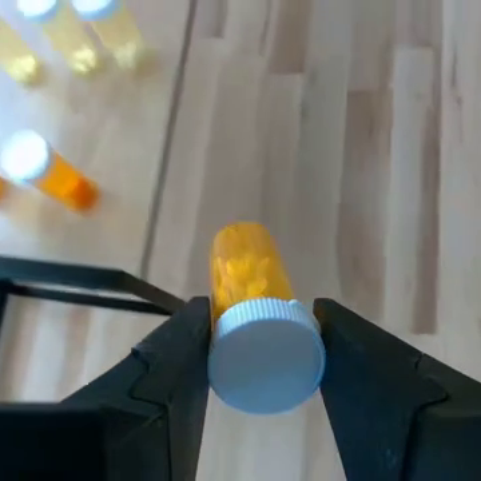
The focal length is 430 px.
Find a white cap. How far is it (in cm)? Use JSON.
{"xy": [267, 354], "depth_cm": 8.9}
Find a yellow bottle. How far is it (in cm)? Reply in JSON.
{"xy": [3, 48], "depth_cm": 28.3}
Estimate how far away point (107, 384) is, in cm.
6.3
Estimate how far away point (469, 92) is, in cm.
40.4
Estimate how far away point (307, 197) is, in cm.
40.8
